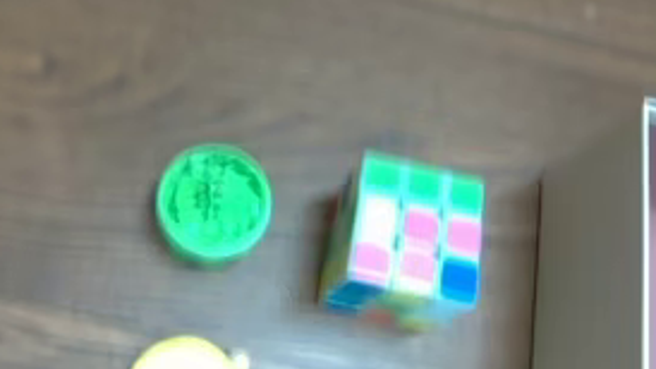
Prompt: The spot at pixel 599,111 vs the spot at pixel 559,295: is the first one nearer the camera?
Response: nope

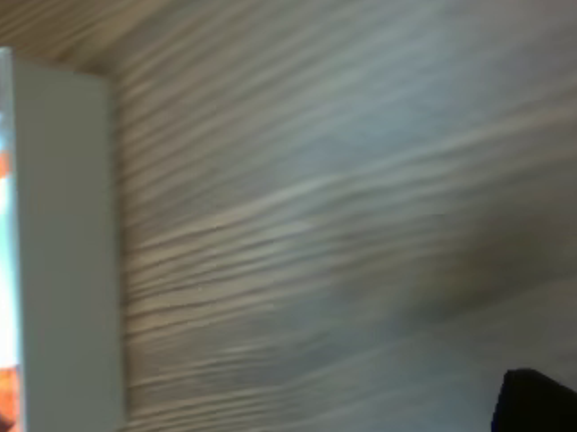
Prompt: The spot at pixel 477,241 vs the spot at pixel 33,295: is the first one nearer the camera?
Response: nope

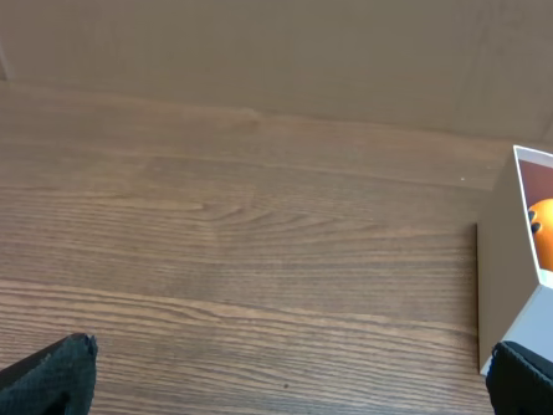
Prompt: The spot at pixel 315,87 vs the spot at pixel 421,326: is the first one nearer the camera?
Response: nope

